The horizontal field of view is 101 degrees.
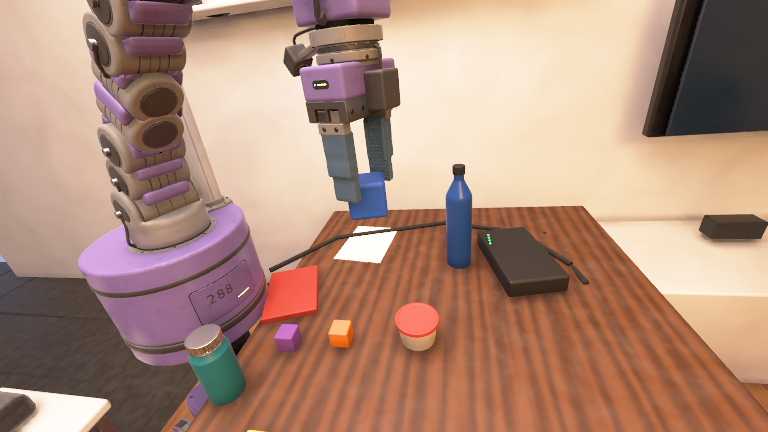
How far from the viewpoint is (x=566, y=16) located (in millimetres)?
1274

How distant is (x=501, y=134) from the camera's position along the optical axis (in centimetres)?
151.7

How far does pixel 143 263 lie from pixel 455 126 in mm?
1325

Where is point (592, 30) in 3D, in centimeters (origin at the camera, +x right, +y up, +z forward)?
(83.4, 74.2, 128.1)

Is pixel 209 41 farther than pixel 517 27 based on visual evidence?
Yes

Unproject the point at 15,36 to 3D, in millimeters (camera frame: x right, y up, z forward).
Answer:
(-1946, 948, 1690)

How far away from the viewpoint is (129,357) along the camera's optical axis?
1729mm

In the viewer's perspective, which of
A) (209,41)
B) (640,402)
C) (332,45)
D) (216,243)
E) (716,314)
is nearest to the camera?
(332,45)

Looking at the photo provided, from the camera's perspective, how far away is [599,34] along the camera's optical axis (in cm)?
128.3

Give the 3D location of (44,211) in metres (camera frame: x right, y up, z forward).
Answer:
(-2.383, 0.032, 2.247)

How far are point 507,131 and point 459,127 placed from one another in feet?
0.731

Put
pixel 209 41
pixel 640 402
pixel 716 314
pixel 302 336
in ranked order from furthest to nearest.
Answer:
pixel 209 41 > pixel 716 314 > pixel 302 336 > pixel 640 402

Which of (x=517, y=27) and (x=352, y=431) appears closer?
(x=352, y=431)

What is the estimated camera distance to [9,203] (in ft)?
7.438

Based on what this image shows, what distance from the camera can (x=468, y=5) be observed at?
131.0 cm

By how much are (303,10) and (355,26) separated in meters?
0.052

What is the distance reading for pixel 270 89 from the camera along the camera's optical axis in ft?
5.243

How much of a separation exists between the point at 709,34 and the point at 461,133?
2.873 feet

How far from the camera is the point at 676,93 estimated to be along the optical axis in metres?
1.160

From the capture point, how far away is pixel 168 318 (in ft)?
2.204

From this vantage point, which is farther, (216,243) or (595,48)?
(595,48)

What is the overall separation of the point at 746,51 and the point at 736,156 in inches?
22.16

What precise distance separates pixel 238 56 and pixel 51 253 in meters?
2.293
